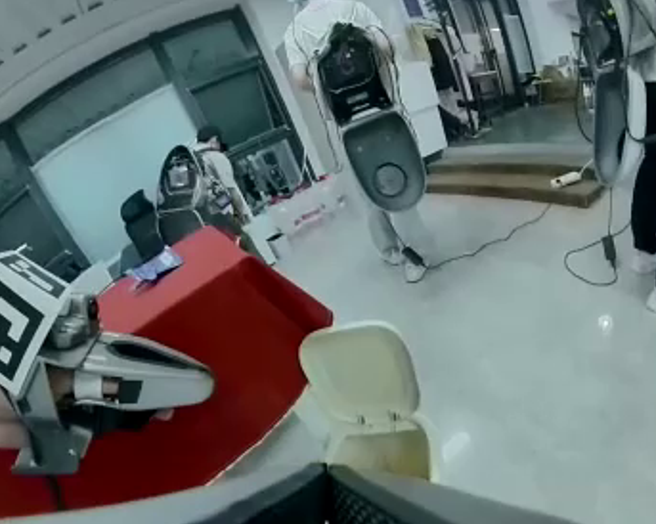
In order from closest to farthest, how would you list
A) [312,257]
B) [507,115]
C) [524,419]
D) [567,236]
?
[524,419] → [567,236] → [312,257] → [507,115]

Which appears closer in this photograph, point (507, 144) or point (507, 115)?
point (507, 144)

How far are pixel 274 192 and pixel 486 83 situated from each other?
391.6cm

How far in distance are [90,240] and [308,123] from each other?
2494 millimetres

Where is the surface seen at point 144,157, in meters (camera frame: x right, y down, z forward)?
(-1.816, -1.114, 2.670)

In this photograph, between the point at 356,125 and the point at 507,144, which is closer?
the point at 356,125

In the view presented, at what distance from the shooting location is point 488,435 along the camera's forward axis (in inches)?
28.30

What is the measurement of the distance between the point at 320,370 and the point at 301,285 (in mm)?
1643

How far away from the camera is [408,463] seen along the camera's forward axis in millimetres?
480

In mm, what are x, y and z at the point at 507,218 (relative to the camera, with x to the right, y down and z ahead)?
(1218, -334, 1844)

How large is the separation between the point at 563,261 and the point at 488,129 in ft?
10.27

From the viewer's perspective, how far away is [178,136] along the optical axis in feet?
9.13

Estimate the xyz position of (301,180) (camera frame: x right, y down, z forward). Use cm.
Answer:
(-30.8, -95.2, 342.7)

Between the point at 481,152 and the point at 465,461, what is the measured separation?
9.574 feet

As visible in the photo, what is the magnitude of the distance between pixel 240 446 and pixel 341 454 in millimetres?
207

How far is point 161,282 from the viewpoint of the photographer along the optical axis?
47.3 cm

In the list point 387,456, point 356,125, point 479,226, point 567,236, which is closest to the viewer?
point 387,456

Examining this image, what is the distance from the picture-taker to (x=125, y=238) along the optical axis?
8.827 ft

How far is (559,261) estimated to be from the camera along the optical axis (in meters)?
1.28

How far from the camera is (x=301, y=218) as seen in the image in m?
2.95

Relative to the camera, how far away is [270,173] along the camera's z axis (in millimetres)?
3255

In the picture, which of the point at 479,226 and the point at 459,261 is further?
the point at 479,226

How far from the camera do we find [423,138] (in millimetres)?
3002
